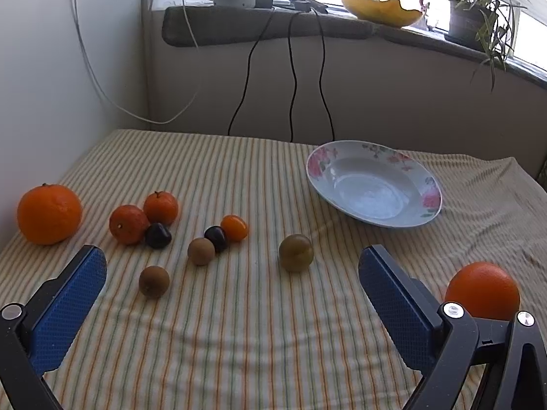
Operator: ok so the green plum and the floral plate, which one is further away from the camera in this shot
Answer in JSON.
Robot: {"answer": "floral plate"}
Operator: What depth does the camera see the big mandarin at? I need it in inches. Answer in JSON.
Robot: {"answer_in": 9.7}
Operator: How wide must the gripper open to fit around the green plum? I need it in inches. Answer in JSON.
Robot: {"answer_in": 1.2}
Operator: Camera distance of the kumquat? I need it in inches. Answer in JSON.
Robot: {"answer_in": 11.3}
